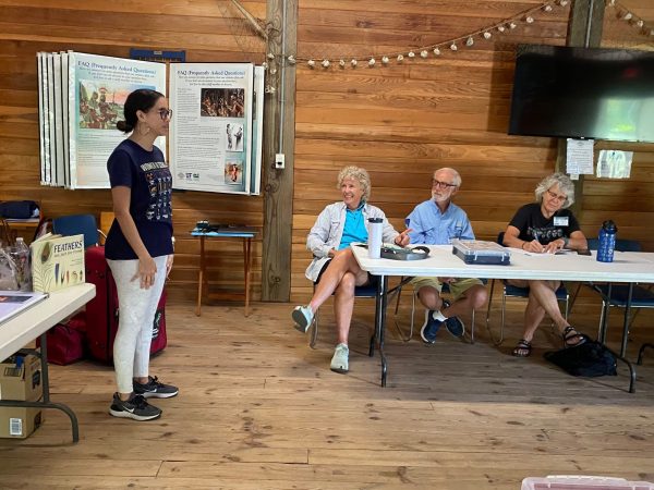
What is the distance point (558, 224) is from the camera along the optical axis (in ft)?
11.8

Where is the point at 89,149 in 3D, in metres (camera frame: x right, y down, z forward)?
(-1.68, -0.68, 4.10)

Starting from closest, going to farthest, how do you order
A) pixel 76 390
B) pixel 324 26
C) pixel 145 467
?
pixel 145 467, pixel 76 390, pixel 324 26

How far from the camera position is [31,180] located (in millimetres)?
4262

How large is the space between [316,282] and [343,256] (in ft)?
0.95

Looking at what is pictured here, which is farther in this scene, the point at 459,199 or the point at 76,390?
the point at 459,199

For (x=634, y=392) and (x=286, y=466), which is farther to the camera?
(x=634, y=392)

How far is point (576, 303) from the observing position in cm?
459

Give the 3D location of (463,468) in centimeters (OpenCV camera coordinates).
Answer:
(53, 87, 223)

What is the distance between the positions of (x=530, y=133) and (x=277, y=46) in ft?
6.43

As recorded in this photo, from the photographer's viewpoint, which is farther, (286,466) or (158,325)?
(158,325)

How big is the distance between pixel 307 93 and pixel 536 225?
1.89 metres

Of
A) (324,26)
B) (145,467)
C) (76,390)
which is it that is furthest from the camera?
(324,26)

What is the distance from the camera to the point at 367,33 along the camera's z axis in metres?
4.26

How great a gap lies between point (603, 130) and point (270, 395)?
3142 millimetres

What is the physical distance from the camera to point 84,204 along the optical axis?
431 cm

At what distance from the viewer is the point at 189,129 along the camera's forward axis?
14.1 ft

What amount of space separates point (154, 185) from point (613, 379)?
263 centimetres

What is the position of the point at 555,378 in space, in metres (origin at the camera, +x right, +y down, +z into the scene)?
(1.26, 0.74, 3.19)

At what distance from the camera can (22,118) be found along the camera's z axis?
13.8ft

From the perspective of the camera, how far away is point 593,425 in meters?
2.63

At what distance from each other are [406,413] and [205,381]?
3.39ft

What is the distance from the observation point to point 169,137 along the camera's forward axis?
430 centimetres
